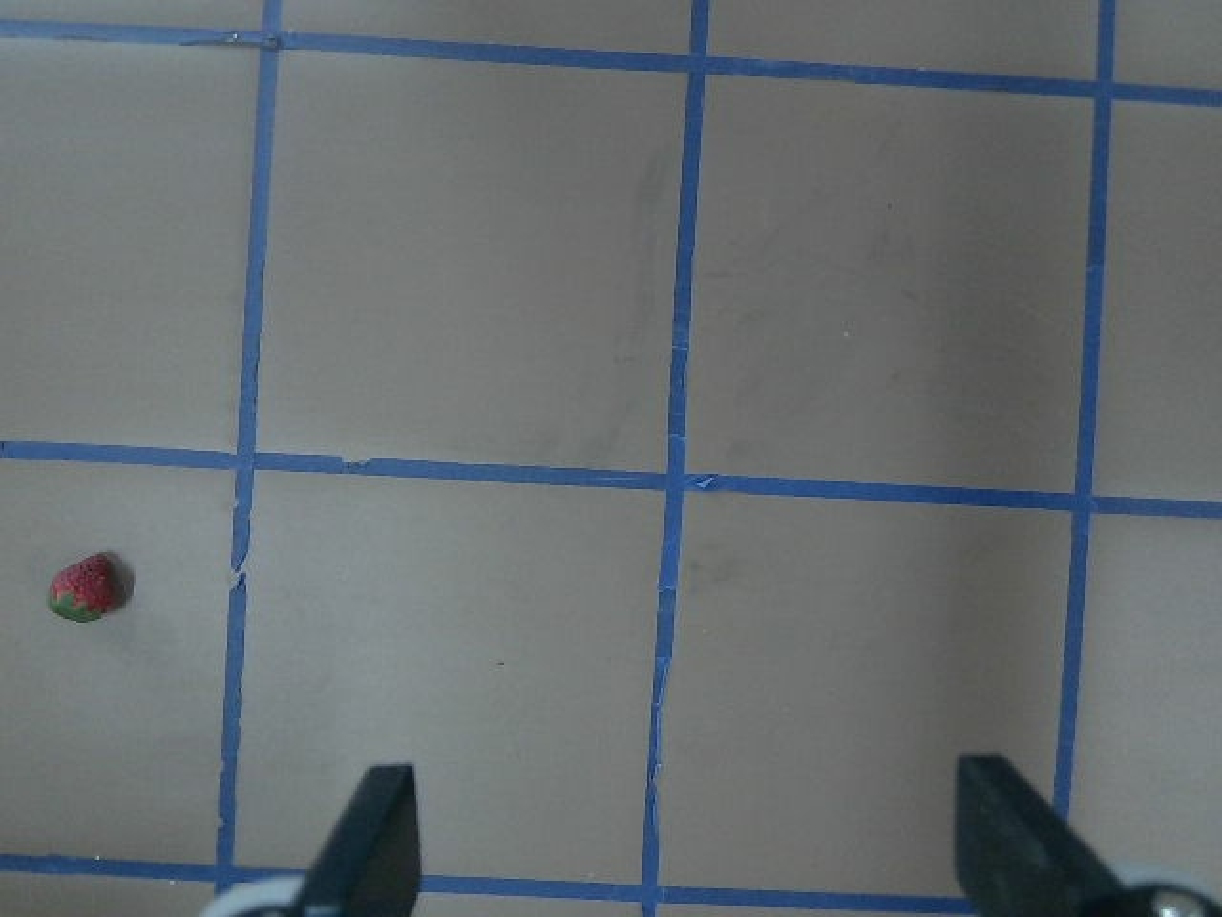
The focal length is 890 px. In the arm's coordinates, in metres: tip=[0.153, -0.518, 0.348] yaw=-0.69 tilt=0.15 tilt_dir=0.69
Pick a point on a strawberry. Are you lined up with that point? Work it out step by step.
Strawberry: pixel (83, 587)
Spot straight below the gripper: (625, 591)
Gap right in the picture ≈ -0.292 m
Gap up in the picture ≈ 0.010 m
Picture right, in the arm's axes = (cos(yaw), sin(yaw)) = (cos(-0.69), sin(-0.69)) = (0.771, -0.637)
Picture up, in the arm's axes = (-sin(yaw), cos(yaw)) = (0.637, 0.771)
Move = gap right * picture right + gap up * picture up = -0.292 * (0.771, -0.637) + 0.010 * (0.637, 0.771) = (-0.219, 0.194) m
Goal = tip + move = (0.153, -0.518) + (-0.219, 0.194) = (-0.066, -0.324) m
Length of the move = sqrt((-0.219)^2 + 0.194^2) = 0.293 m
Lined up (within 0.02 m)? 0.293 >= 0.02, so no
